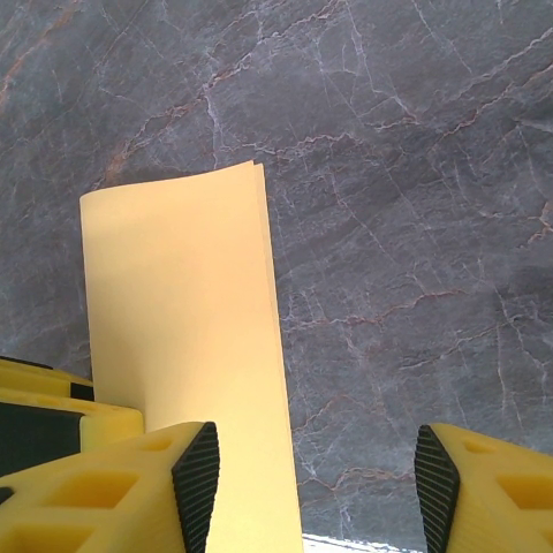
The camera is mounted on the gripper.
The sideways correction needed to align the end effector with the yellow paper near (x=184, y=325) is 57 mm left.
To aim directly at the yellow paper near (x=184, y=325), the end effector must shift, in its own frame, down.
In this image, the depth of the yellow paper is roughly 196 mm.
